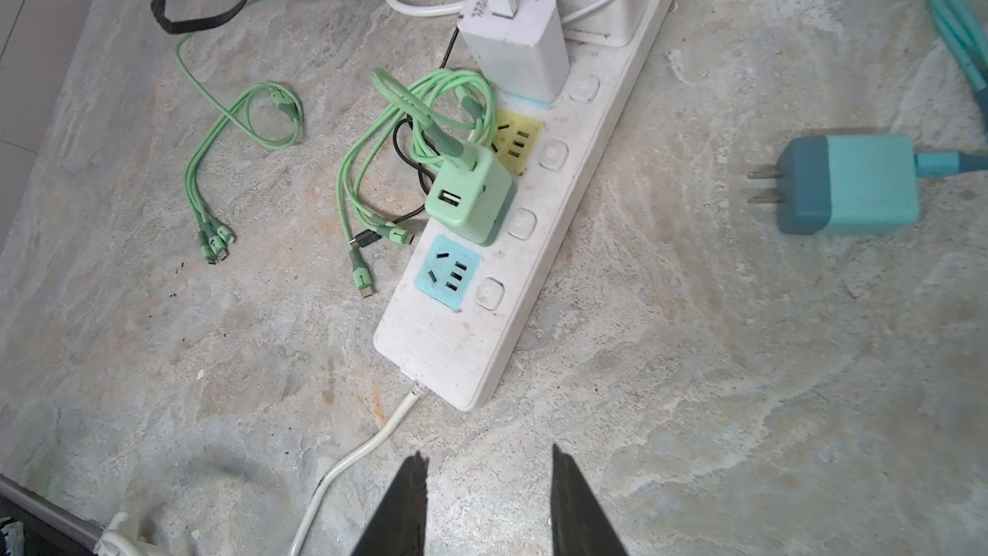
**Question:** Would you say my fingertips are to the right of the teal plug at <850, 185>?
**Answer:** no

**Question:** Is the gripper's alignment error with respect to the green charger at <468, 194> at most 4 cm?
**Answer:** yes

